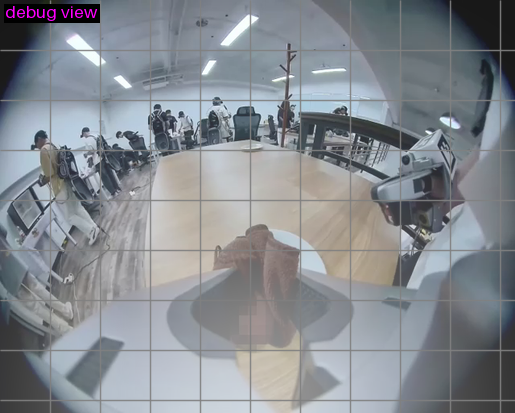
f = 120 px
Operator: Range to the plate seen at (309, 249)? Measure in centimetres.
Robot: 17.4 cm
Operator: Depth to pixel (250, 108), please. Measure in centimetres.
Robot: 162.8 cm
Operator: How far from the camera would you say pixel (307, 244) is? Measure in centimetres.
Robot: 17.9 cm
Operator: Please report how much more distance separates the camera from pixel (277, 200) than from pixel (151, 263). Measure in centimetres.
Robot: 13.8 cm
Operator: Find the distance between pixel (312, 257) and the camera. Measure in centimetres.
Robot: 16.4 cm
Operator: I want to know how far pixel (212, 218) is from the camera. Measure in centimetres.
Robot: 24.4 cm
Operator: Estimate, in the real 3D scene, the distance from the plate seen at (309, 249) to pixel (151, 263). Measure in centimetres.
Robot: 26.2 cm
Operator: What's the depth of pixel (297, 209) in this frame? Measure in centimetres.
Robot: 26.7 cm
